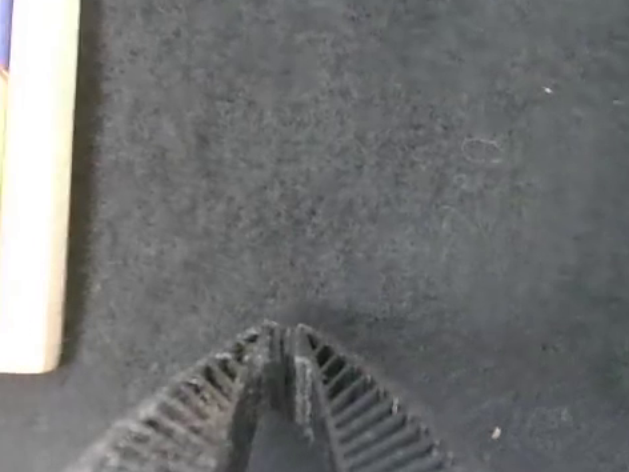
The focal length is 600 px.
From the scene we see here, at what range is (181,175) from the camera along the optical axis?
0.141 meters

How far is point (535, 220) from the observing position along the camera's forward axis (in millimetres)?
142

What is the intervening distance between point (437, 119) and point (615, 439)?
0.281 ft

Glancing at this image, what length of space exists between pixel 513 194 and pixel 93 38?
0.104m

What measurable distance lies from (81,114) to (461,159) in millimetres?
89

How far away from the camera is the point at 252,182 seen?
0.463ft

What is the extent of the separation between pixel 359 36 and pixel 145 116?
5.3 cm

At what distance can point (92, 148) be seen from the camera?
14.1 centimetres

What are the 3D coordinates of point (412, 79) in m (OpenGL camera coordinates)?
(0.023, 0.037, -0.143)

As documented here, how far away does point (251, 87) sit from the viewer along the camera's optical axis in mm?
142

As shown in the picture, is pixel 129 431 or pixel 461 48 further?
pixel 461 48

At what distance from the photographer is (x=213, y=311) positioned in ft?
0.457

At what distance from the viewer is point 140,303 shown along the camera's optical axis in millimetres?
139

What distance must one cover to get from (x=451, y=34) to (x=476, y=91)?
1.5cm

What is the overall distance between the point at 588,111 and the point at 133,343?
119mm

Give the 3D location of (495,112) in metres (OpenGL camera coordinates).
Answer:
(0.042, 0.029, -0.143)

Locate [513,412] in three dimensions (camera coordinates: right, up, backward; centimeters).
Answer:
(4.6, -4.1, -14.0)

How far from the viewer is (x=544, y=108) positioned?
14.3cm

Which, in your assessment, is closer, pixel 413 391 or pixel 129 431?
pixel 129 431

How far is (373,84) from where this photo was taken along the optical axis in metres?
0.143

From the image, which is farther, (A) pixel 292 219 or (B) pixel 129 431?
(A) pixel 292 219
